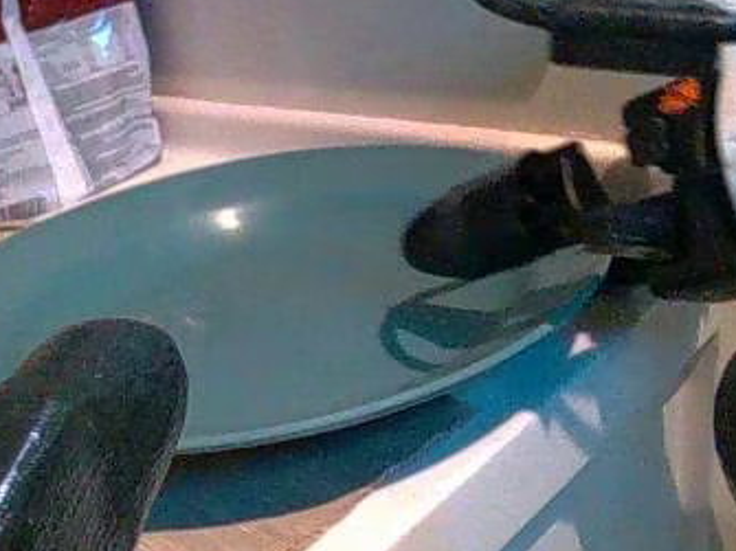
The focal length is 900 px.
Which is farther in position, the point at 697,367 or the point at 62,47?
the point at 62,47

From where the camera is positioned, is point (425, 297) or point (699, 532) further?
point (699, 532)

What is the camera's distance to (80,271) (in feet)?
1.154

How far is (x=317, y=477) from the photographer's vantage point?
0.245 m

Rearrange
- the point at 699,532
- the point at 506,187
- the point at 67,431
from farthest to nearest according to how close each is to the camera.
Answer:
the point at 699,532 → the point at 506,187 → the point at 67,431

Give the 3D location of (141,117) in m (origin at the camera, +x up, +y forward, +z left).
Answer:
(0.092, 0.524, 0.133)

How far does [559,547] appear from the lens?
0.321 meters

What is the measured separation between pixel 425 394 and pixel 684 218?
0.271ft

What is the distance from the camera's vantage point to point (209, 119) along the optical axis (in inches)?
20.37

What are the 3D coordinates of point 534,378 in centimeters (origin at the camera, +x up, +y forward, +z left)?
(-3.2, 27.5, -5.1)

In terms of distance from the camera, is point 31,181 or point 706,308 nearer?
point 706,308

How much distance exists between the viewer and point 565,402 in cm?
27.1

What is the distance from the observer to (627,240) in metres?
0.243

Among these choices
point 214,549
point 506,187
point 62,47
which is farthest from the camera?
point 62,47

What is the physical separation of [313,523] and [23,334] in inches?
5.51

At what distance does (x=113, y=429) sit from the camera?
0.082m

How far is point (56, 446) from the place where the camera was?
72 mm

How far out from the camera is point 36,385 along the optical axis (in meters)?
0.079

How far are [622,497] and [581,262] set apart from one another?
0.390ft

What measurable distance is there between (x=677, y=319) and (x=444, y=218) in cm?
9.5

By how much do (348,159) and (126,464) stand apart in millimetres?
318

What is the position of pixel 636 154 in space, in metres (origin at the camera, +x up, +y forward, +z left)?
(0.032, 0.236, -0.071)

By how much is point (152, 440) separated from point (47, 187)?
0.430m
